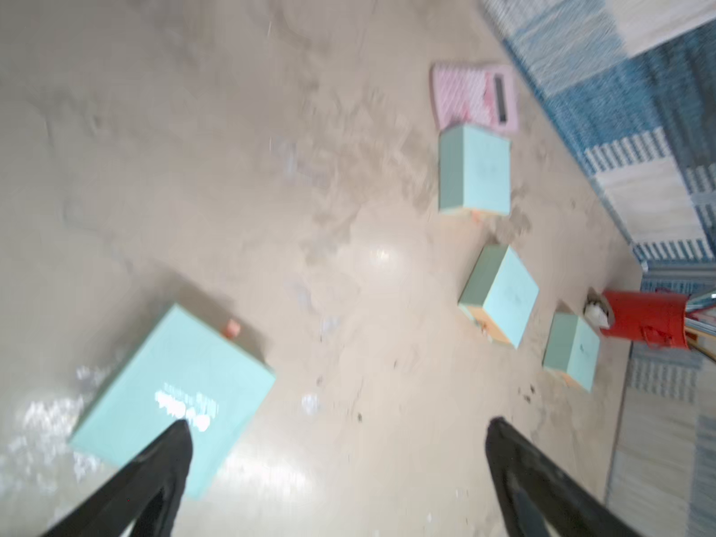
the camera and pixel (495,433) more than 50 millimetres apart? Yes
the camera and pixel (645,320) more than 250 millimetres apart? Yes
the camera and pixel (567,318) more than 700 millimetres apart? No
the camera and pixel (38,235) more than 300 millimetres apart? No
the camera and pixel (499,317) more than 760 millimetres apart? No
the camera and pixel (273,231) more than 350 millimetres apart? No
